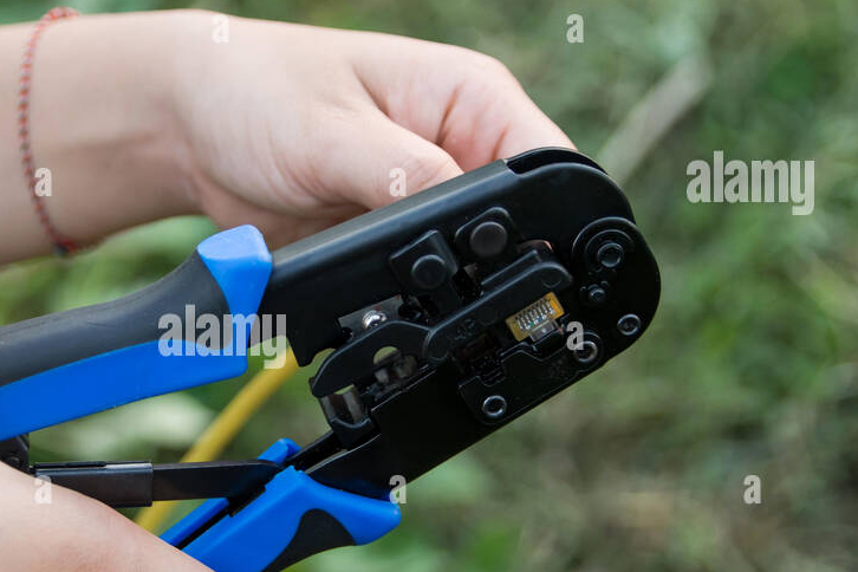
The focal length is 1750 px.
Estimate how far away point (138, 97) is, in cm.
41.3
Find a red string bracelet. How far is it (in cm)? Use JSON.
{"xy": [26, 130], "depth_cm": 41.6}
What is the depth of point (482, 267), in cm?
36.0
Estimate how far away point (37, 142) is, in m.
0.417
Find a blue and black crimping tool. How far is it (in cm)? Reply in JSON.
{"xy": [385, 370], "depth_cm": 37.1}
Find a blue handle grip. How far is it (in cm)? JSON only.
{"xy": [93, 349], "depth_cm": 34.9}
